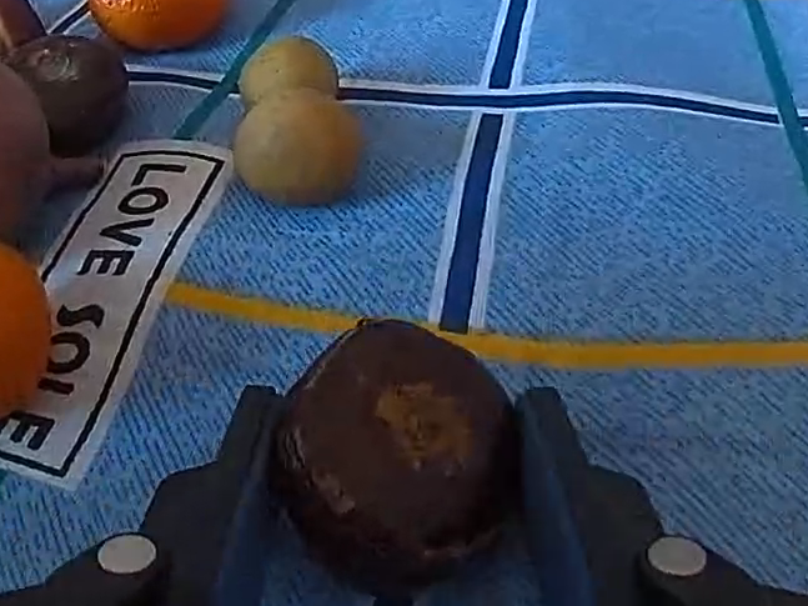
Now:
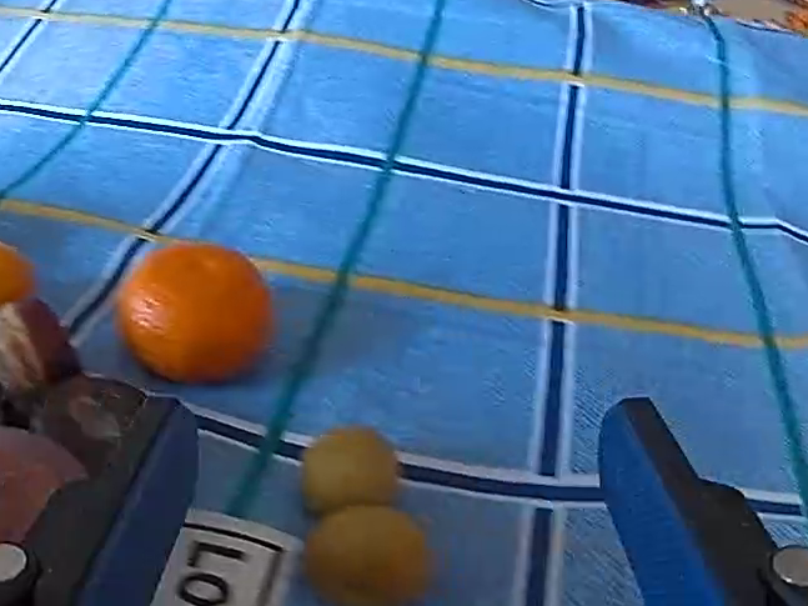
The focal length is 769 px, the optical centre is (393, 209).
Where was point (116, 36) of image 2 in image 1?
out of view
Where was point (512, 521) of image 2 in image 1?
[458, 126]
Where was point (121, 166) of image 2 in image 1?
out of view
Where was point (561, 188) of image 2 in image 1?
out of view
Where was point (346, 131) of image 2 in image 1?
out of view
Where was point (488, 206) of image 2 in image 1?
out of view
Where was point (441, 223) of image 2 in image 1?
out of view
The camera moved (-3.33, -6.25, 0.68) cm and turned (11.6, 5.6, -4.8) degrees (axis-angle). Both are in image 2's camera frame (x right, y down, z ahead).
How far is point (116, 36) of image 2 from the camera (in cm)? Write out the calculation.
Match in image 1: out of view, so can't triangulate
Estimated depth ≈ 40.4 cm
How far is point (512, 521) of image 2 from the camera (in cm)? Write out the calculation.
Match in image 1: (458, 126)
Lens distortion: too large to triangulate
Estimated depth ≈ 18.6 cm
